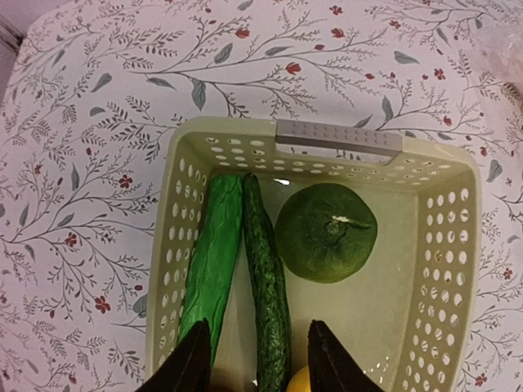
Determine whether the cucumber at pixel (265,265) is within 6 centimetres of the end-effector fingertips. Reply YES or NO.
NO
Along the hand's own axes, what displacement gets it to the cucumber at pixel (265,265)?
0.5 centimetres right, then 4.9 centimetres down, then 9.7 centimetres forward
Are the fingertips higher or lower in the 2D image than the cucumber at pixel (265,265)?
lower
